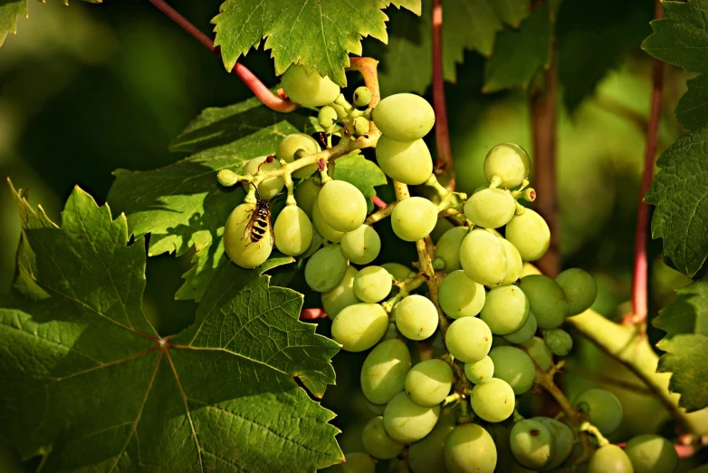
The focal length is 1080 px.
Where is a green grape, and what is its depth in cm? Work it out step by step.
Location: (243, 240)
Opposite edges: (235, 207), (254, 266)
Size in pixels = √((254 − 235)² + (266 − 207)²) = 62 px
Actual size ≈ 1.9 cm
Distance from the camera = focal length × actual size / size in pixels = 1080 × 1.9 / 62 = 33.1 cm
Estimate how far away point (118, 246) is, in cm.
35.8
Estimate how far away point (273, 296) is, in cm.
33.9
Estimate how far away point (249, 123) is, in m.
0.41
